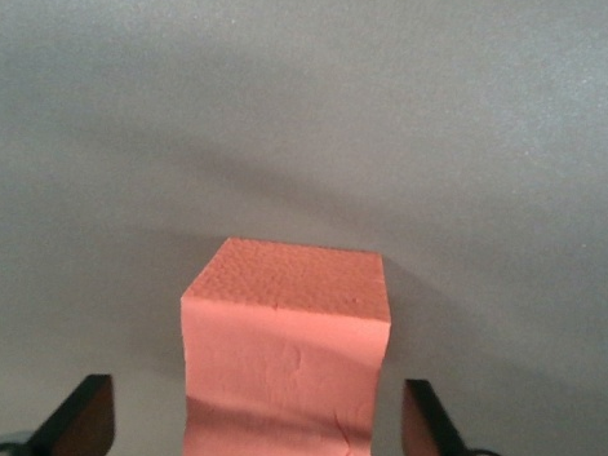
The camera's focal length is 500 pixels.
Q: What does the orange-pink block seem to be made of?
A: It seems to be made of foam or a similar soft material.
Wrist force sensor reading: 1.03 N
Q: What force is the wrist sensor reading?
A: The wrist sensor is reading 1.03 N.
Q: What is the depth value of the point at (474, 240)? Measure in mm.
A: approx. 180 mm
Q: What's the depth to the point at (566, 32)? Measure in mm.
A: approx. 161 mm
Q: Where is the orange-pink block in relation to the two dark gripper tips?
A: The block is between the two dark gripper tips.
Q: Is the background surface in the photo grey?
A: Yes, it is grey.
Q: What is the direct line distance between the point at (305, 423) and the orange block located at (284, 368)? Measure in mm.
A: approx. 18 mm
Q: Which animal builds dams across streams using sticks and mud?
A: A beaver.
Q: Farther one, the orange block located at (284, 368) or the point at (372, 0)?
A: the point at (372, 0)
